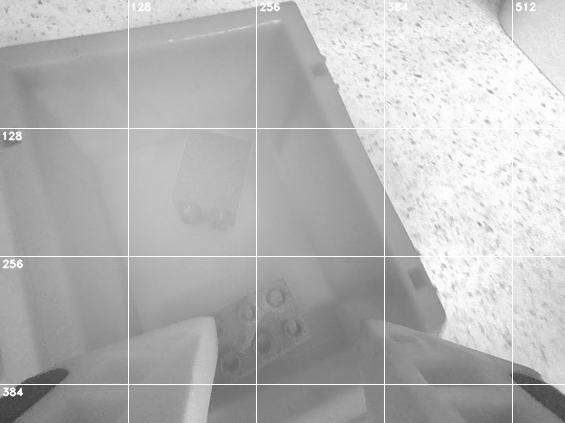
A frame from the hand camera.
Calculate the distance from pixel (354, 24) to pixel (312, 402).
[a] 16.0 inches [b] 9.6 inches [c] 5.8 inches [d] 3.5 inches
b
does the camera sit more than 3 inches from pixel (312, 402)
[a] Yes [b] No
a
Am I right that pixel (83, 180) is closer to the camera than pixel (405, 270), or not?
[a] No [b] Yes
a
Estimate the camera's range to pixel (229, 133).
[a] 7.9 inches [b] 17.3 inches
a
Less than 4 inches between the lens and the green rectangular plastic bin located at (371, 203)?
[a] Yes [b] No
b
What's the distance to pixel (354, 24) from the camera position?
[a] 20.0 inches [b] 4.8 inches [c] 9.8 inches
c
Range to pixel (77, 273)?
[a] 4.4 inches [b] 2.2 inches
a
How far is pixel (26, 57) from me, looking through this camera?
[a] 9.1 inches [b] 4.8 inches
b
